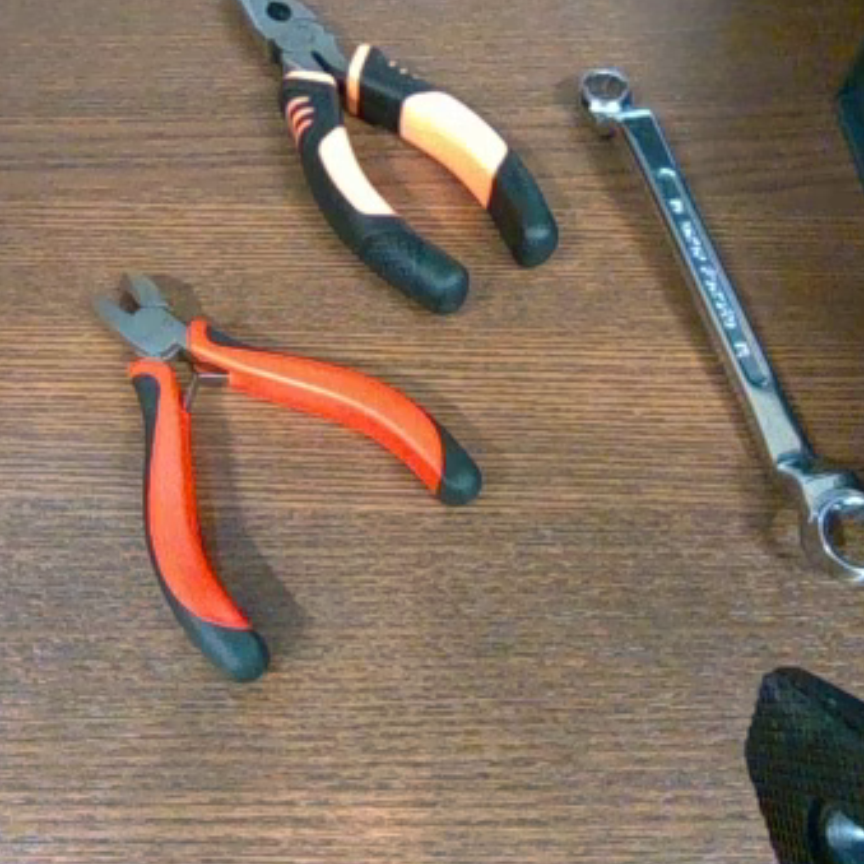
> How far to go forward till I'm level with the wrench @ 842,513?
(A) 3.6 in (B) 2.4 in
(A)
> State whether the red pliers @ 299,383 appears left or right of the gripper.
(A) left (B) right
(A)
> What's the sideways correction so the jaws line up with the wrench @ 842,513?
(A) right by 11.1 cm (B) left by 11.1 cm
(A)
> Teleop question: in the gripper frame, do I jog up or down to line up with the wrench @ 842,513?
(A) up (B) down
(B)
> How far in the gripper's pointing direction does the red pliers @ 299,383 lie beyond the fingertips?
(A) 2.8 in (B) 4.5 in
(B)
